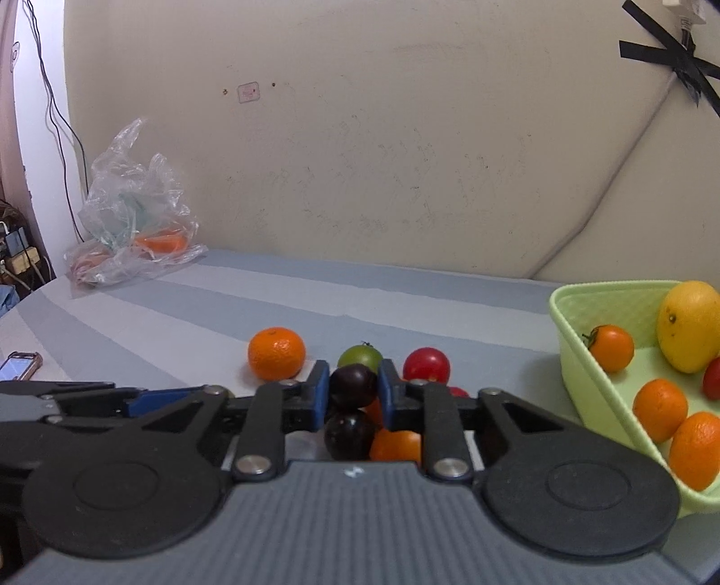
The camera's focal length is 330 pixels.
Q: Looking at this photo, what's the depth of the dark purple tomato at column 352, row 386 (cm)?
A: The depth is 13.3 cm.
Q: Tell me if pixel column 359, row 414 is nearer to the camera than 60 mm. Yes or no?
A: no
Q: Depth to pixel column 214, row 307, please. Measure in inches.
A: Its depth is about 12.5 in.
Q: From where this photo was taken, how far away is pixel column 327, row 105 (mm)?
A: 325 mm, roughly.
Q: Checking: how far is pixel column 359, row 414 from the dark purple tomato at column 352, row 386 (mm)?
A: It comes to 18 mm.
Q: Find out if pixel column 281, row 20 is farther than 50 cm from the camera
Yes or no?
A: no
